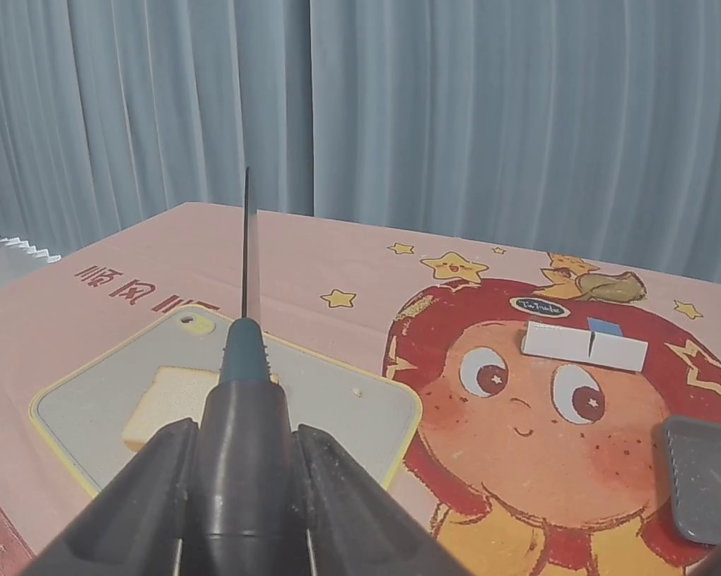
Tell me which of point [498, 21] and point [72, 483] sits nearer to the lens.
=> point [72, 483]
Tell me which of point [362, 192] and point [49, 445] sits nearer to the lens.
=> point [49, 445]
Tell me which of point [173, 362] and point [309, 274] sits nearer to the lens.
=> point [173, 362]
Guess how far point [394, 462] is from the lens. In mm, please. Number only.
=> 230
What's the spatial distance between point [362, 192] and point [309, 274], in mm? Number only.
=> 710
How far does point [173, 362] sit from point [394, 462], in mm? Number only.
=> 191
